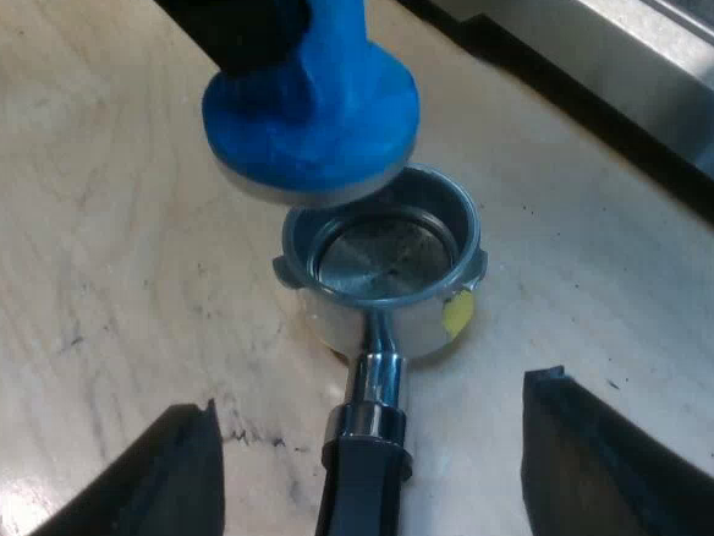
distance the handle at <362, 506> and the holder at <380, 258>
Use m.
approx. 0.084 meters
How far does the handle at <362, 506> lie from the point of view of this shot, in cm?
approx. 19.2 centimeters
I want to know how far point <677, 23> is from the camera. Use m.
approx. 0.243 meters
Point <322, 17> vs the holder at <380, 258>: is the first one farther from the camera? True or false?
false
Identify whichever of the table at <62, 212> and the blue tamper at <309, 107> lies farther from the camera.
the table
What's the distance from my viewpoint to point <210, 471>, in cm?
approx. 11.9 centimeters
